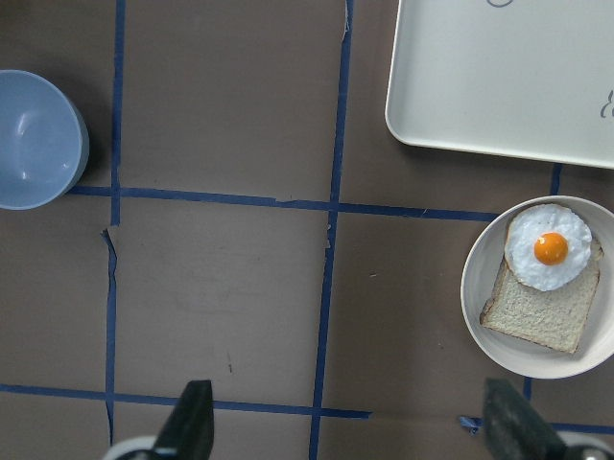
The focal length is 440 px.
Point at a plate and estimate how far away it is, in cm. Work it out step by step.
Position in the image: (521, 356)
Opposite edges: (537, 198), (537, 378)
Size in the image = 378 - 198 = 180 px
Physical size ≈ 19.4 cm
Distance = focal length * physical size / size in the image = 440 * 19.4 / 180 = 47.4 cm
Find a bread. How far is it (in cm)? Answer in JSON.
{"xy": [549, 318], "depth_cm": 48.2}
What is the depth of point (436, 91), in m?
0.474
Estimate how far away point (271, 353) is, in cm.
50.8
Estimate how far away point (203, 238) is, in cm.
49.4
